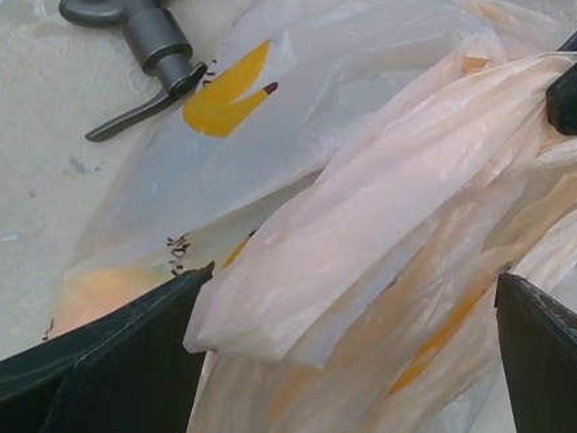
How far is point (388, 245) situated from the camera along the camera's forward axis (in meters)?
0.107

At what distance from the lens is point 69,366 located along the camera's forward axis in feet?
0.302

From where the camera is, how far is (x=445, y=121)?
0.379 ft

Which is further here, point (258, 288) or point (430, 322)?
point (430, 322)

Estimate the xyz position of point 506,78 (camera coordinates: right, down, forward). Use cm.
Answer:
(4.7, -3.0, 11.7)

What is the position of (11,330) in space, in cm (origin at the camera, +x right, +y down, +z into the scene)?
(-14.8, 6.1, 33.9)

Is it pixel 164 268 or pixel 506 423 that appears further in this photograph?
pixel 506 423

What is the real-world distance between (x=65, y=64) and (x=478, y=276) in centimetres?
28.1

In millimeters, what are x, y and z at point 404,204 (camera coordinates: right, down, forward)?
(23, -2, 110)

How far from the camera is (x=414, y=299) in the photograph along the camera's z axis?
0.444 ft

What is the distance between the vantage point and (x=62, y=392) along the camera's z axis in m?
0.086

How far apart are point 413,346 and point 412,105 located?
6.1 centimetres

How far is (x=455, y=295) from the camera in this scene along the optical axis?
14.0 centimetres

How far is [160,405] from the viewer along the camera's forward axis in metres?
0.120

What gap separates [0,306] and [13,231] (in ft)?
0.136

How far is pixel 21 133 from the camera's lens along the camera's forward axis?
0.340 m

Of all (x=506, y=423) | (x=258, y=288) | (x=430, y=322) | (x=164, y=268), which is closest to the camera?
(x=258, y=288)

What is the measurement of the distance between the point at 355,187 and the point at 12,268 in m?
0.280

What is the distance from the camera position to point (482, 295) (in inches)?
5.73

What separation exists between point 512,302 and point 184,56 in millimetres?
240

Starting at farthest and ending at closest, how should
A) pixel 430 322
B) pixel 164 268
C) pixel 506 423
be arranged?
1. pixel 506 423
2. pixel 164 268
3. pixel 430 322

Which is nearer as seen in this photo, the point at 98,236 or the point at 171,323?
the point at 171,323

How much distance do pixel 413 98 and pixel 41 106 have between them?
27.1 centimetres
